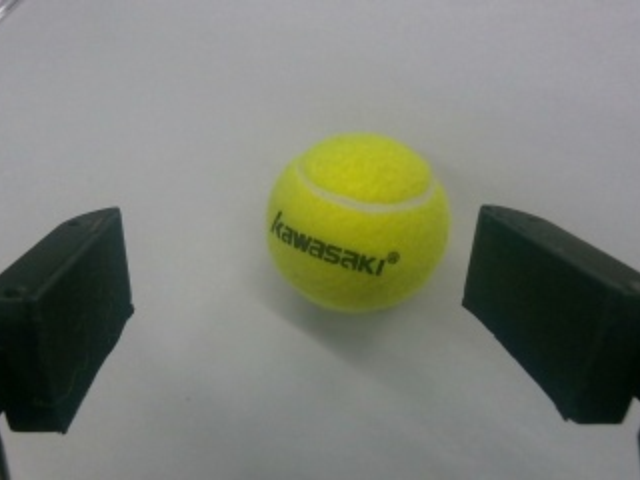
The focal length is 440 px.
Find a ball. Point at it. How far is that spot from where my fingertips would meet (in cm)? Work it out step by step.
Where the fingertips would meet: pixel (301, 273), depth ≈ 11.2 cm
Ball: pixel (359, 221), depth ≈ 13.4 cm
Forward = object depth - fingertip depth = 13.4 - 11.2 = 2.2 cm
Right of the fingertips ≈ 2.0 cm
Down from the fingertips ≈ -1.4 cm
Straight-line distance = sqrt(forward^2 + right^2 + down^2) = sqrt(2.2^2 + 2.0^2 + (-1.4)^2) = 3.3 cm
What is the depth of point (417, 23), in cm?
24.2
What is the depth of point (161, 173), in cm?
23.7
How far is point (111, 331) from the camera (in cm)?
9.1
